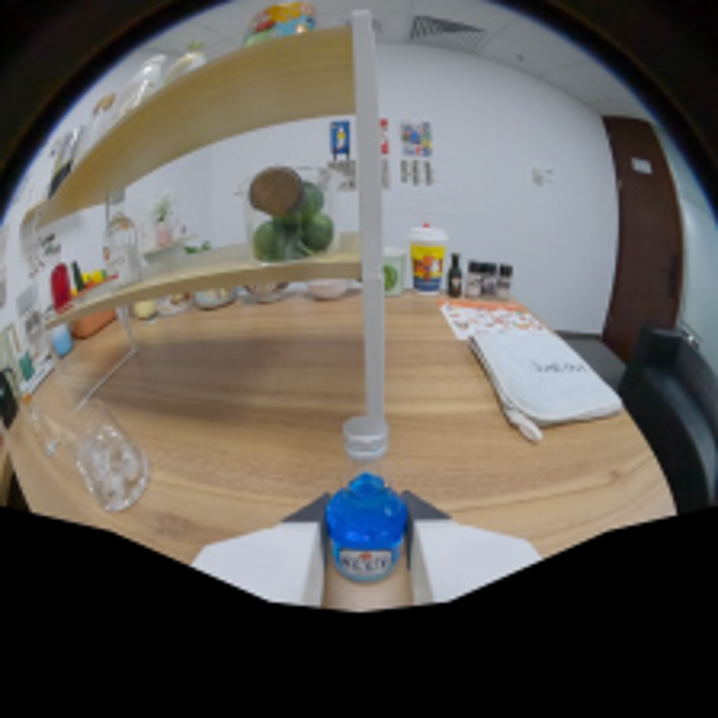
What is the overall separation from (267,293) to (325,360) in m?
0.298

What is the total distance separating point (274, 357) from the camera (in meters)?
0.384

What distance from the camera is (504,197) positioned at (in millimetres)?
1558

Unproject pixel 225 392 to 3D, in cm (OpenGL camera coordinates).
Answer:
(-16.1, -3.8, -31.1)

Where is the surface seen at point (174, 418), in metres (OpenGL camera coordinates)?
(-0.213, -0.066, -0.267)

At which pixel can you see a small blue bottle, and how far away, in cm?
[367, 520], 9.6 cm

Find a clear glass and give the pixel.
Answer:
(110, 466)

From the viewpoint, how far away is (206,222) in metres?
1.683

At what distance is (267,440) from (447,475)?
163 mm

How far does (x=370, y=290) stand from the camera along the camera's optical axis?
14.8cm

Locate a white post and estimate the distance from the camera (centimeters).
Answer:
(370, 290), 14.8 centimeters

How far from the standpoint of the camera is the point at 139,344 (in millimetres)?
454

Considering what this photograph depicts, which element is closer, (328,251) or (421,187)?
(328,251)

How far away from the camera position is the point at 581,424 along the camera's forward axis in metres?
0.231

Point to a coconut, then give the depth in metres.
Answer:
[280, 193], 0.086 metres

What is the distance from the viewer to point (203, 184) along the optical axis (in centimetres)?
150.9

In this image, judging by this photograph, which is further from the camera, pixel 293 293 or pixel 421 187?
pixel 421 187

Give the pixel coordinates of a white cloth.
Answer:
(536, 373)

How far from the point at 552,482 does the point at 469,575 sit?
192 mm

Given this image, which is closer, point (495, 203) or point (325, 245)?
point (325, 245)

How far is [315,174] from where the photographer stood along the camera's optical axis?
0.130 m

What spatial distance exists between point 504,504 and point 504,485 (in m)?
0.019

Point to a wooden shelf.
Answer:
(209, 97)
